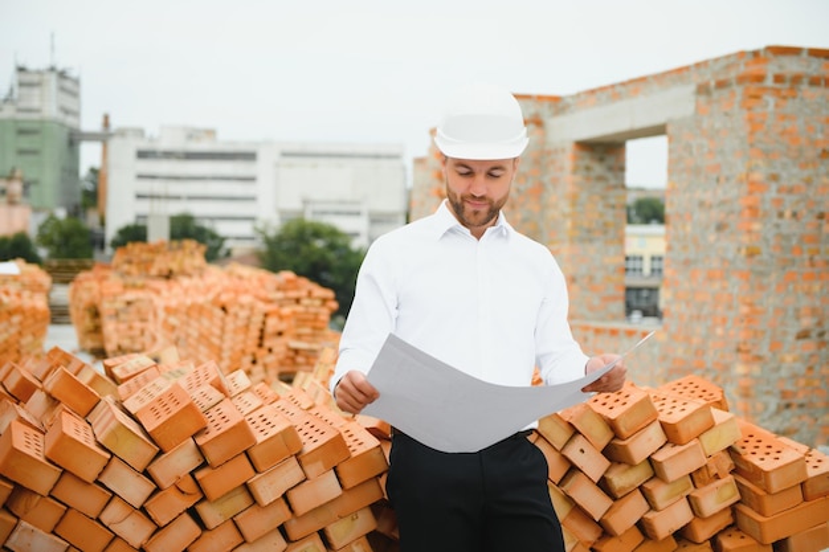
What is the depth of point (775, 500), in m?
3.408
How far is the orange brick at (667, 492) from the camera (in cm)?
333.0
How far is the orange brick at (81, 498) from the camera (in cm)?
285.9
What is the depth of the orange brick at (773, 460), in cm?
343.0
